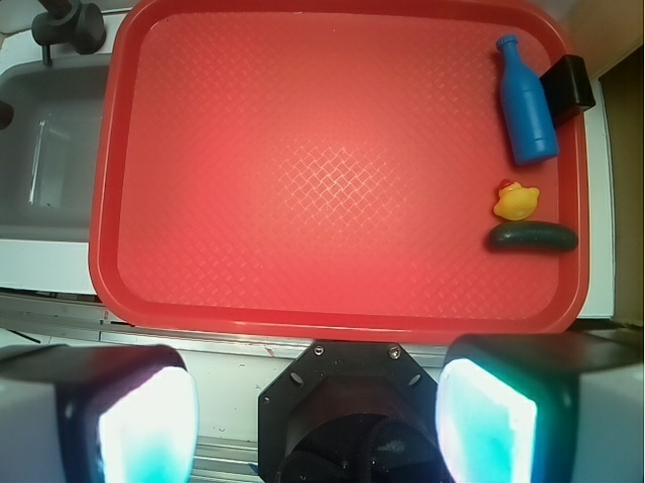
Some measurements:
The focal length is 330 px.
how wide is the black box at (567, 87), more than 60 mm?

No.

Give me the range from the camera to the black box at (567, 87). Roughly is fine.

237 mm.

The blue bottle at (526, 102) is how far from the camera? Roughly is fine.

254 mm.

